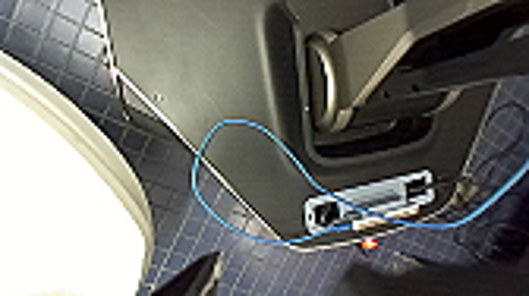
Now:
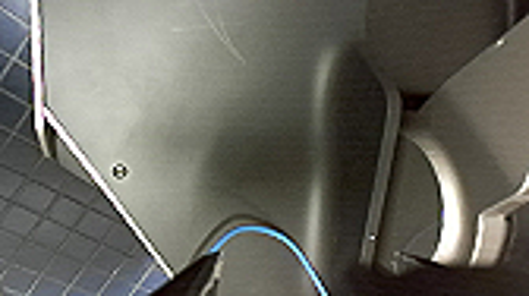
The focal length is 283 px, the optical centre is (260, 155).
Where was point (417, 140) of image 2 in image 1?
[313, 45]
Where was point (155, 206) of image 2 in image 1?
[182, 114]
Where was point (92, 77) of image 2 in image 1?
[137, 48]
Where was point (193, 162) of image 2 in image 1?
[198, 87]
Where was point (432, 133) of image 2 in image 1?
[319, 39]
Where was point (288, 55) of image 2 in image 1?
[239, 18]
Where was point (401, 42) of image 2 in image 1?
out of view
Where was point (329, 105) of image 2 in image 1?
[268, 42]
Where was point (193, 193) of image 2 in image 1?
[201, 105]
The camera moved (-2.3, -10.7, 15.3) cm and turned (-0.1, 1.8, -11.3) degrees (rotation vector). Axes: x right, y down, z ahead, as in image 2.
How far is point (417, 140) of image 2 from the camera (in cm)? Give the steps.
Same point in image 1: (313, 45)
Lens distortion: small
Corrected for the turn = (313, 45) rotated by (0.1, -1.8, 11.3) degrees = (324, 57)
Parallax in x = 324 - 417 = -93 px
Pixels from centre = 324 - 260 = 64 px
Depth = (focal length * move right - pixels from centre * move ahead) / parallax = (283 * (-2.3) - 64 * 15.3) / (-93) = (-650.9 - 979.2) / (-93) = -1630.1 / (-93) = 17.5 cm
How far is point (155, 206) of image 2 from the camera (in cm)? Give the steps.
Same point in image 1: (182, 114)
Lens distortion: small
Corrected for the turn = (182, 114) rotated by (0.1, -1.8, 11.3) degrees = (182, 98)
Parallax in y = 98 - 206 = -108 px
Pixels from centre = 98 - 155 = -57 px
Depth = (focal length * move down - pixels from centre * move ahead) / parallax = (283 * (-10.7) - (-57) * 15.3) / (-108) = (-3028.1 - (-872.1)) / (-108) = -2156 / (-108) = 20.0 cm
